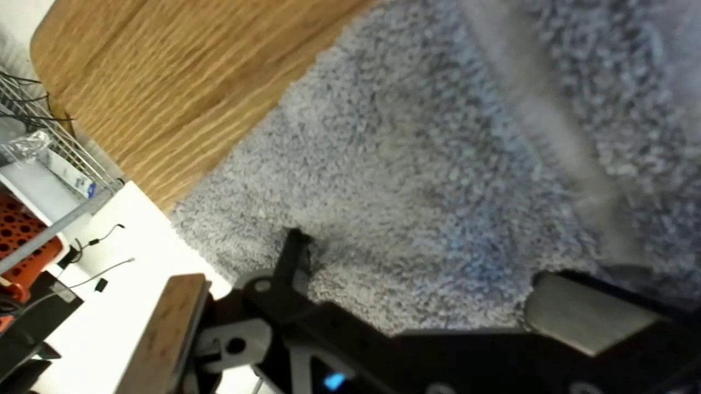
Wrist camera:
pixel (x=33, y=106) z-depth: 1046 mm
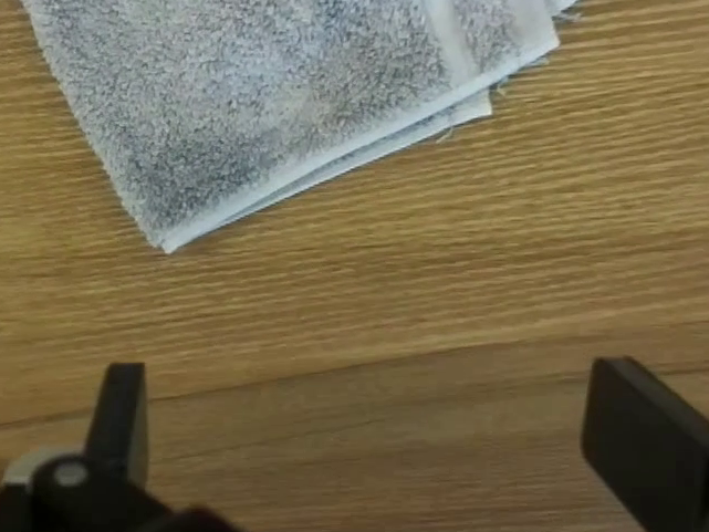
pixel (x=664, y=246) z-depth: 344 mm
